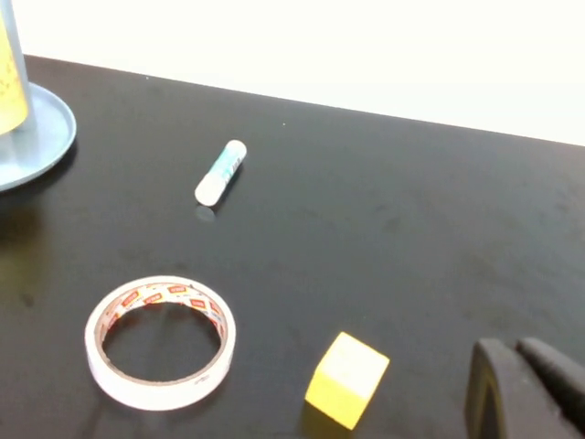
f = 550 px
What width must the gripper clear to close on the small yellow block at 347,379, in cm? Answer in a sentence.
To grasp the small yellow block at 347,379, the gripper must open about 3.7 cm.
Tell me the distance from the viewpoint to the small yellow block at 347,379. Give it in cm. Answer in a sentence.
The small yellow block at 347,379 sits 33.6 cm from the camera.
